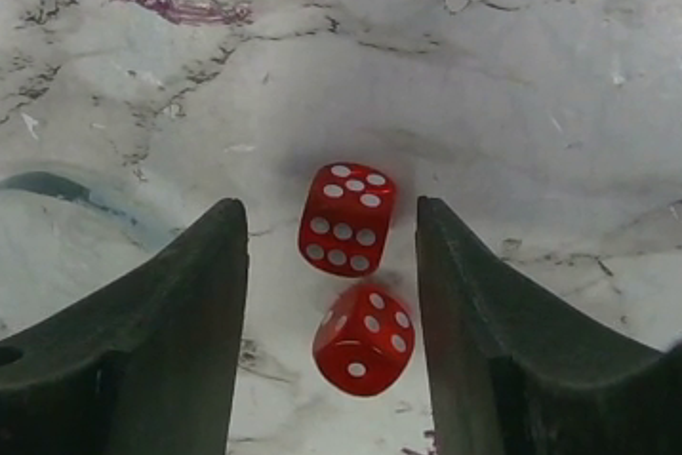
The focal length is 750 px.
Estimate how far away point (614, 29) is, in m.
0.14
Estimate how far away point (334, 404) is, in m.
0.20
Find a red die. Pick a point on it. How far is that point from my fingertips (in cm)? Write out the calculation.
Where the fingertips would meet: pixel (330, 219), depth: about 14.9 cm
Red die: pixel (364, 336), depth: about 16.3 cm
Ahead = object depth - fingertip depth = 16.3 - 14.9 = 1.4 cm
Right of the fingertips: about 0.7 cm
Down from the fingertips: about 2.8 cm
Total distance = sqrt(ahead^2 + right^2 + down^2) = sqrt(1.4^2 + 0.7^2 + 2.8^2) = 3.2 cm
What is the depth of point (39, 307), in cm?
19.6
